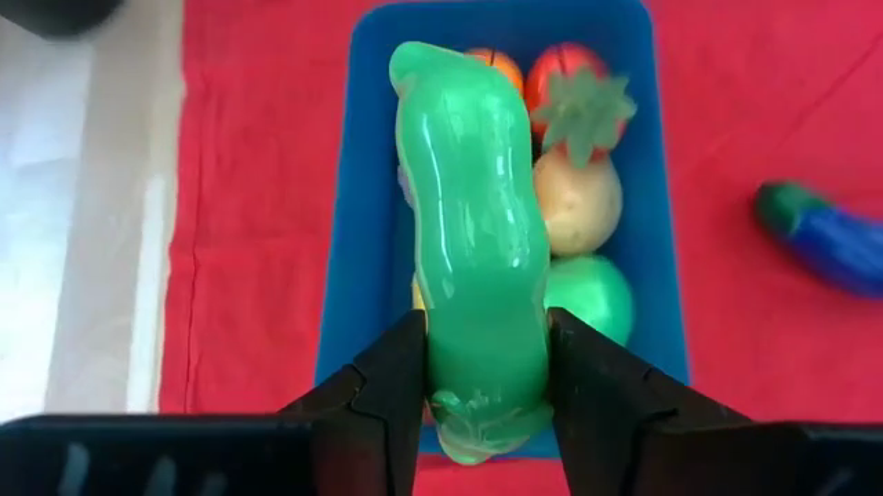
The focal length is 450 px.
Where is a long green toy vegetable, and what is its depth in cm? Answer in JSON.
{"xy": [461, 123], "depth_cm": 8.0}
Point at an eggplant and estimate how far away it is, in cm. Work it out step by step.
Position in the image: (832, 239)
Edges: (809, 266), (836, 207)
Size in pixels = sqrt((836 - 809)^2 + (266 - 207)^2) = 65 px
Real size ≈ 2.7 cm
Depth = focal length * real size / size in pixels = 450 * 2.7 / 65 = 18.7 cm
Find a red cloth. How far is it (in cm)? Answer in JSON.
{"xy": [770, 62], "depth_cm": 23.8}
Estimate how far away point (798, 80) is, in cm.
23.3
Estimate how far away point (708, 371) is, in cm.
19.7
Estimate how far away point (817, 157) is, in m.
0.221
